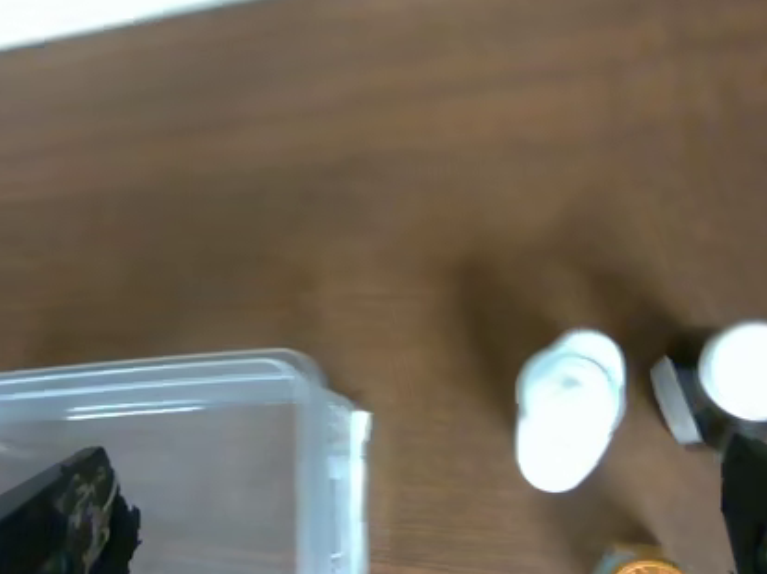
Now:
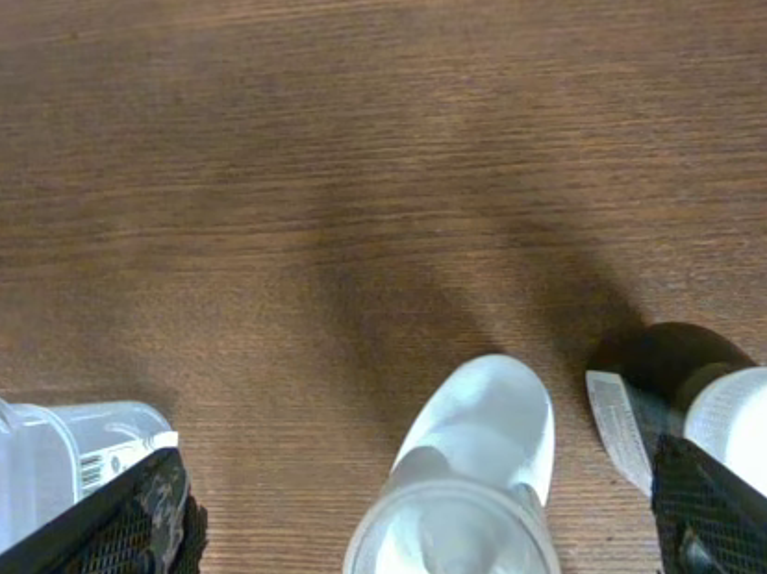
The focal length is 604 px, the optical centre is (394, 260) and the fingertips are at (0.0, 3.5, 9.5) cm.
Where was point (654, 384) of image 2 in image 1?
[685, 355]
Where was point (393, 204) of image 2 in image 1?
[511, 264]
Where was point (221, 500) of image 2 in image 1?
[392, 466]
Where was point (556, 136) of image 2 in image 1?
[626, 215]
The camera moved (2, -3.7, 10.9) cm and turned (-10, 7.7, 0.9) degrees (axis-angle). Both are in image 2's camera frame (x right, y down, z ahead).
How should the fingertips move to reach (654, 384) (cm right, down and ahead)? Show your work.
In image 1: (685, 355)
Lens distortion: small
Corrected for the turn = (685, 355) rotated by (10, -7.7, -0.9) degrees = (588, 243)
Disparity in y = 243 - 384 = -141 px
Pixels from centre = 243 - 260 = -17 px
Depth = (focal length * move down - pixels from centre * move ahead) / disparity = (604 * (-3.7) - (-17) * 10.9) / (-141) = (-2234.8 - (-185.3)) / (-141) = -2049.5 / (-141) = 14.5 cm
Right of the camera = (x - centre x) * depth / focal length = (654 - 394) * 14.5 / 604 = 6.2 cm
Down from the camera = (y - centre y) * depth / focal length = (384 - 260) * 14.5 / 604 = 3.0 cm
Offset = (right, down, depth) - fingertips = (6.2, 3.0, 14.5) - (0.0, 3.5, 9.5) = (6.2, -0.5, 5.0) cm
Is that point where the fingertips would close? no
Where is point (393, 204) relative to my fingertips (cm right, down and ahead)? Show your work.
In image 1: (511, 264)
Lens distortion: small
Corrected for the turn = (511, 264) rotated by (10, -7.7, -0.9) degrees = (429, 157)
Disparity in y = 157 - 204 = -47 px
Pixels from centre = 157 - 260 = -103 px
Depth = (focal length * move down - pixels from centre * move ahead) / disparity = (604 * (-3.7) - (-103) * 10.9) / (-47) = (-2234.8 - (-1122.7)) / (-47) = -1112.1 / (-47) = 23.7 cm
Right of the camera = (x - centre x) * depth / focal length = (393 - 394) * 23.7 / 604 = 0.0 cm
Down from the camera = (y - centre y) * depth / focal length = (204 - 260) * 23.7 / 604 = -2.2 cm
Offset = (right, down, depth) - fingertips = (0.0, -2.2, 23.7) - (0.0, 3.5, 9.5) = (0.0, -5.7, 14.2) cm
Is that point where the fingertips would close? no
